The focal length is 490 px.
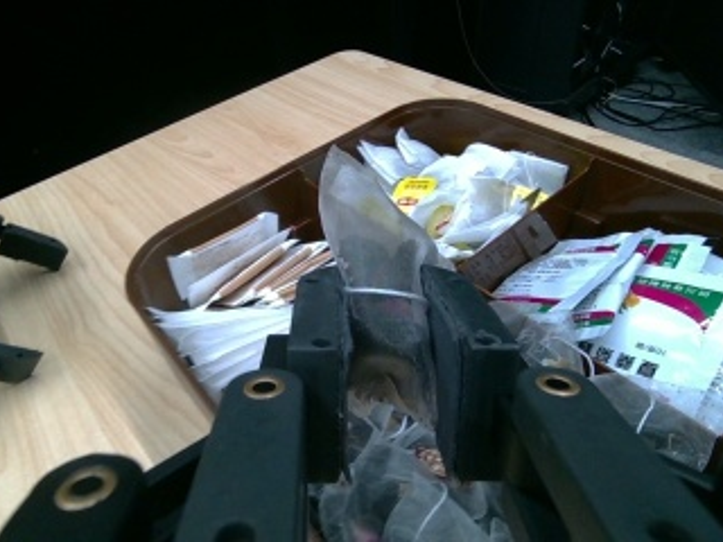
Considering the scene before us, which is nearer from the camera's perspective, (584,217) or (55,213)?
(584,217)

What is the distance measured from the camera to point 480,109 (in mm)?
333

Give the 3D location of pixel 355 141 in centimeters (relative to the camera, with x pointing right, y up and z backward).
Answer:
(-0.4, 8.6, -32.6)

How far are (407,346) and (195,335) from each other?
15.3 centimetres

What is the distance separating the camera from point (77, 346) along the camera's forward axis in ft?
0.946

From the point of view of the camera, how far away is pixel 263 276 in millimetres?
268

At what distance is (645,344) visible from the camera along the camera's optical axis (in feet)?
0.709

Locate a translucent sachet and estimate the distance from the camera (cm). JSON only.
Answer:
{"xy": [369, 231], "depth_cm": 9.8}

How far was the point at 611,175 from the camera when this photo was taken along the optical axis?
28.8cm

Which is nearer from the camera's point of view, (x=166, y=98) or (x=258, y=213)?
(x=258, y=213)

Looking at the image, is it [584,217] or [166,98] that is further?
[166,98]

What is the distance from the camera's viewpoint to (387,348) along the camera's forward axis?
9.1 centimetres

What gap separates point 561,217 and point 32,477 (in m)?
0.318

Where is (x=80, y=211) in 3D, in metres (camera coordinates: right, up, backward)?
(-0.230, 0.049, -0.390)

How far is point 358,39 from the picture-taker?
1.458 m

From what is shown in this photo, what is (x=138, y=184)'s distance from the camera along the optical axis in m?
0.413

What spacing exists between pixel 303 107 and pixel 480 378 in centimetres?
46.0

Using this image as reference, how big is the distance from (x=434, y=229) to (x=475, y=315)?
0.637ft
